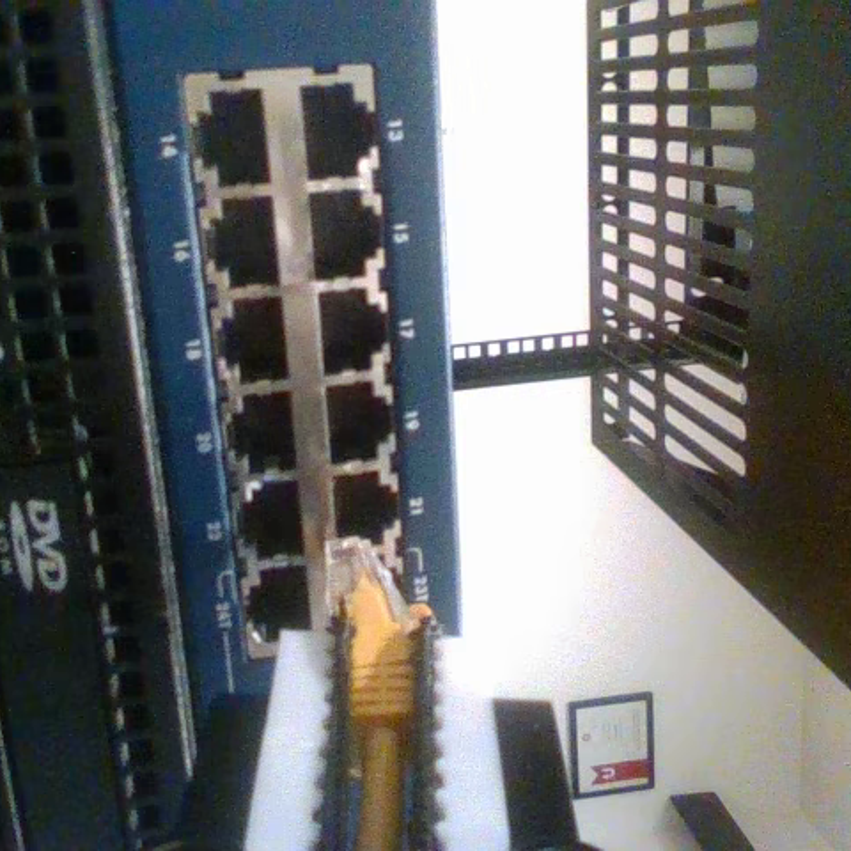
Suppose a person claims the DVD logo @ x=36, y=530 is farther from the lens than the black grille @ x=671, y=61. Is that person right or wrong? Wrong
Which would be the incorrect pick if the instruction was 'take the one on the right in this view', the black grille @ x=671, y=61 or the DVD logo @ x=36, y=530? The DVD logo
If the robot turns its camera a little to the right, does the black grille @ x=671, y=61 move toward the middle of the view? Yes
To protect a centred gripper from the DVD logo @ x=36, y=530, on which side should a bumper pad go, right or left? Left
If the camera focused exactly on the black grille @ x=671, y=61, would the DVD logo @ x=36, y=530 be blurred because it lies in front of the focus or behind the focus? In front of the focus
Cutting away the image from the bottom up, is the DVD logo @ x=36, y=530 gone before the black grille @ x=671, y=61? Yes
